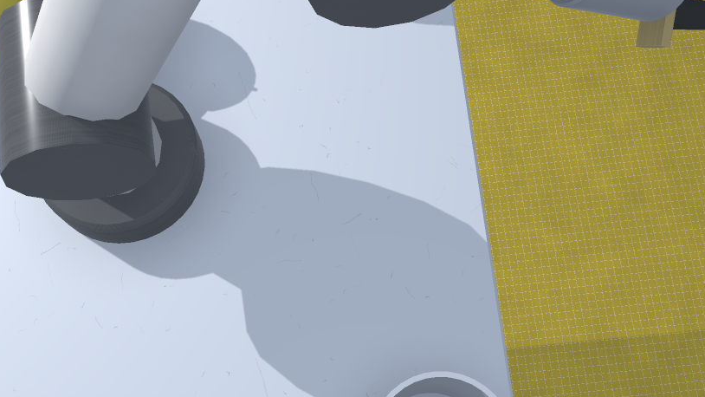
- sensor-to-pixel (x=695, y=159) distance: 61.6 in
- sensor-to-pixel (x=42, y=46) distance: 16.3 in
- sensor-to-pixel (x=100, y=240) distance: 22.6 in
- sensor-to-pixel (x=2, y=298) distance: 22.4 in
